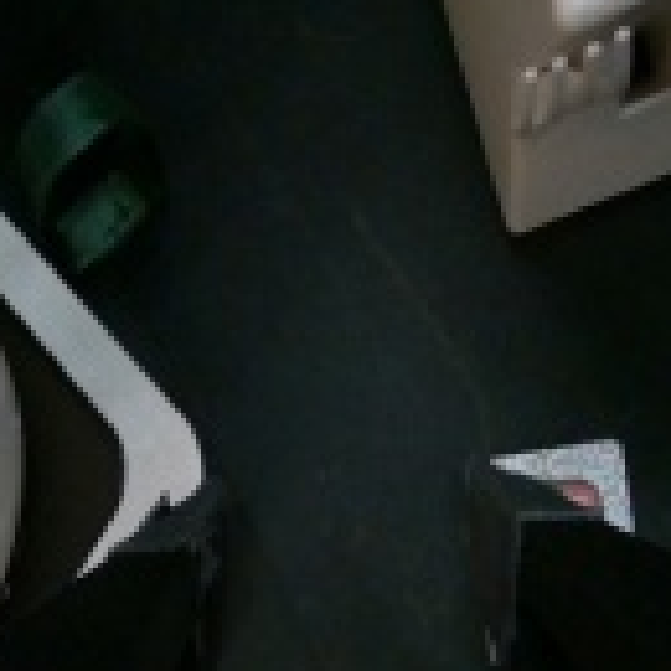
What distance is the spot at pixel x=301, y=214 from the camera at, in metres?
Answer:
0.250
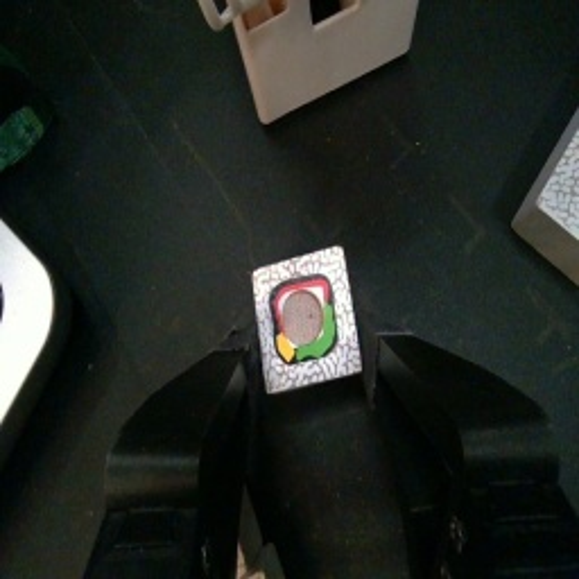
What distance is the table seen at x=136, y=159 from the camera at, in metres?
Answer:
0.168
